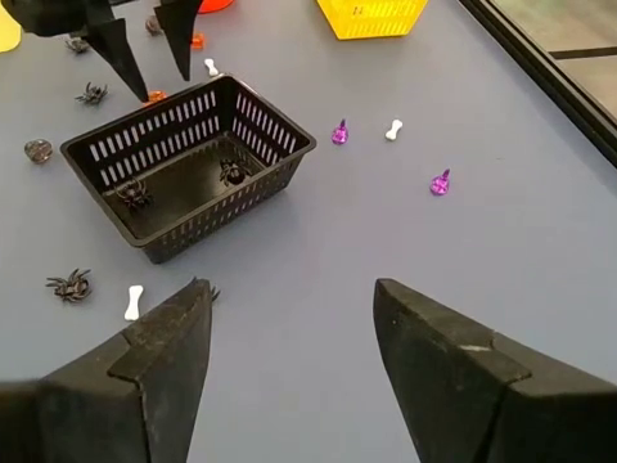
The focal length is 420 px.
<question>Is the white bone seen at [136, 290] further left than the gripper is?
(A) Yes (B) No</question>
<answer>(A) Yes</answer>
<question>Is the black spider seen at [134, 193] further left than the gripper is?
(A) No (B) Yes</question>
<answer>(B) Yes</answer>
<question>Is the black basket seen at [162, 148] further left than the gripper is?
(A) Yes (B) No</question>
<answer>(A) Yes</answer>
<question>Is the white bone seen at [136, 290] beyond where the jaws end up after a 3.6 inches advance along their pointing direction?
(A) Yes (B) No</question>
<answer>(A) Yes</answer>
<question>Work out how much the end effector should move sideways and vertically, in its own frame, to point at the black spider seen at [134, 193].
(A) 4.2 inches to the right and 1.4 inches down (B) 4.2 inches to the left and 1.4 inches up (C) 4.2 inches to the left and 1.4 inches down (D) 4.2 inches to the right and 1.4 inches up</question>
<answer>(C) 4.2 inches to the left and 1.4 inches down</answer>
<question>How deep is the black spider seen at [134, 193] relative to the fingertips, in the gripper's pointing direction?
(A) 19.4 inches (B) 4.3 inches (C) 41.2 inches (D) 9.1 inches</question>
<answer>(D) 9.1 inches</answer>
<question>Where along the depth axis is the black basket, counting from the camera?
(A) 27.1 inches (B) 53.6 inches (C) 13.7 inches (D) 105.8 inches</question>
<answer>(C) 13.7 inches</answer>
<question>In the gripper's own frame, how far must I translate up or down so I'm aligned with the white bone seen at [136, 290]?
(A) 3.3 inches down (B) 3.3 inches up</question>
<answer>(A) 3.3 inches down</answer>
